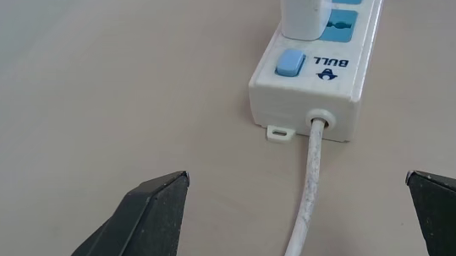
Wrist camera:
Need depth of the blue switch from the camera. No need to be exact. About 17 centimeters.
